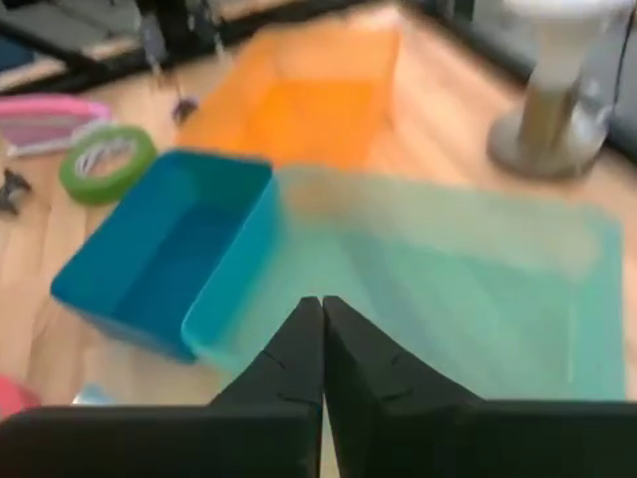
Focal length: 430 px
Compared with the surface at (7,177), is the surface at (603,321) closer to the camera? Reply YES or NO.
YES
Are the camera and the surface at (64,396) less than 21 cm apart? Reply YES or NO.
NO
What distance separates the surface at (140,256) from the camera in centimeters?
40.3 cm
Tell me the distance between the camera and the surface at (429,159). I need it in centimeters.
46.2 cm
